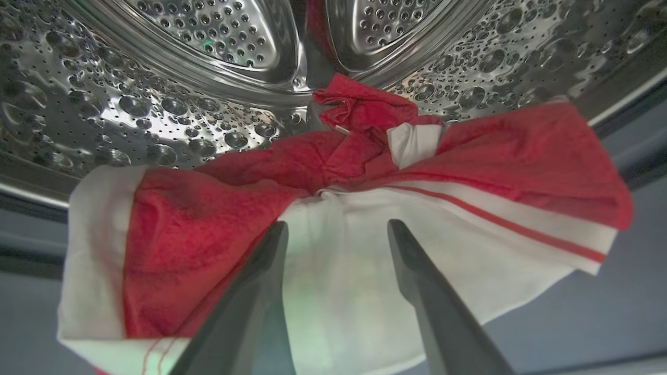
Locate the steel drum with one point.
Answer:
(208, 32)

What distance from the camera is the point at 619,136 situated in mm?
198
